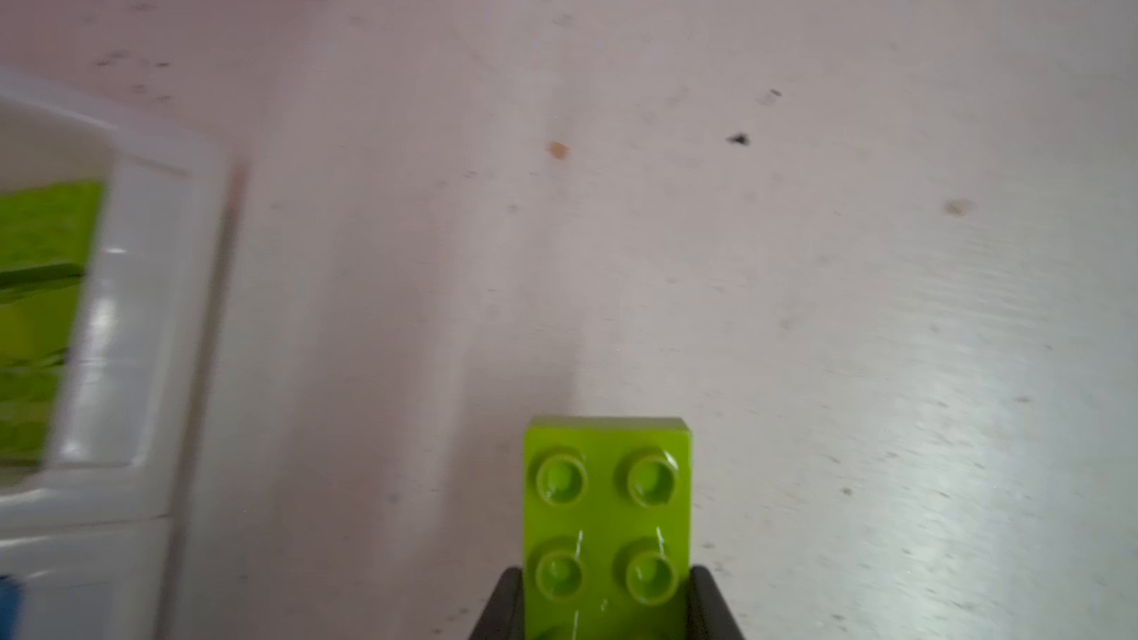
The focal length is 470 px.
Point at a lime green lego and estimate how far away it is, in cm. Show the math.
Location: (608, 468)
Endpoints: (525, 588), (685, 590)
Size in the image = √((685 - 525)² + (590 - 588)²) = 160 px
Physical size ≈ 2.8 cm
Depth = focal length × physical size / size in the image = 470 × 2.8 / 160 = 8.2 cm
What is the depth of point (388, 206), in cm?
18.6
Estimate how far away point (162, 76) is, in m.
0.21
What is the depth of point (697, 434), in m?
0.15
